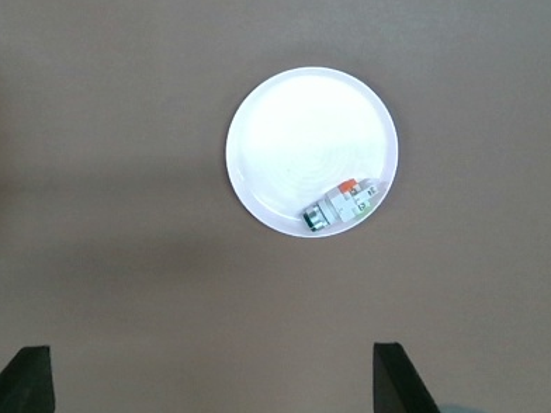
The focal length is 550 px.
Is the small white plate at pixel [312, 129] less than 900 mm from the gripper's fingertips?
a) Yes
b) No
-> a)
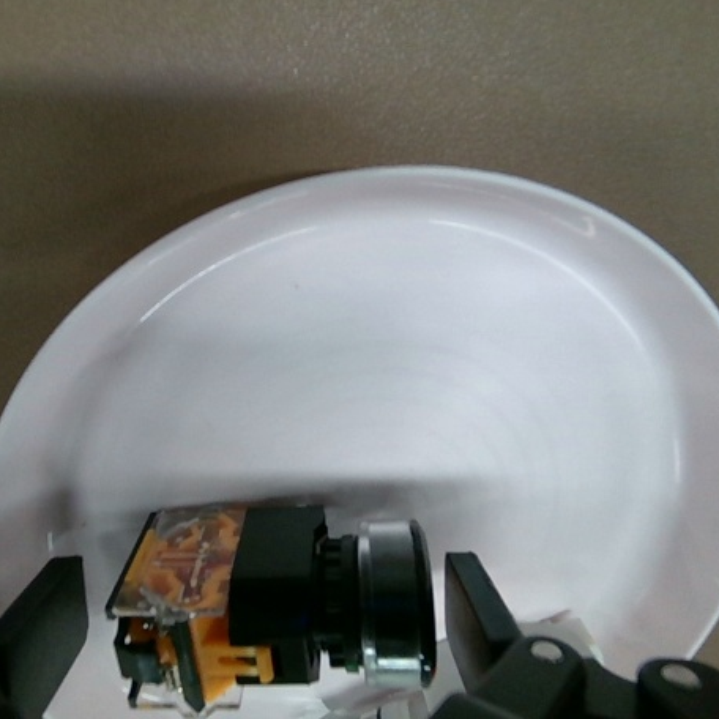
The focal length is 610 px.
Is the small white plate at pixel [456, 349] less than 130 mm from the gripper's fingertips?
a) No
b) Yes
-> b)
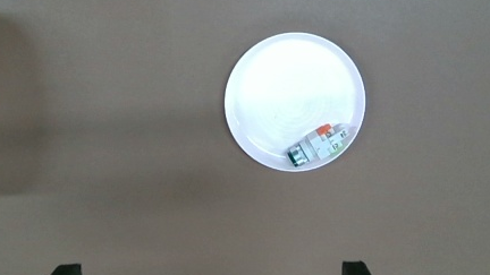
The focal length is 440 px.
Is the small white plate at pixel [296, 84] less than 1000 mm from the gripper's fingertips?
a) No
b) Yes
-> b)
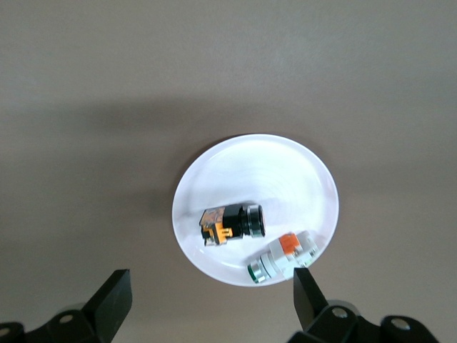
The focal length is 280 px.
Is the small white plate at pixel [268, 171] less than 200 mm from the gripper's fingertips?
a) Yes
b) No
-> a)
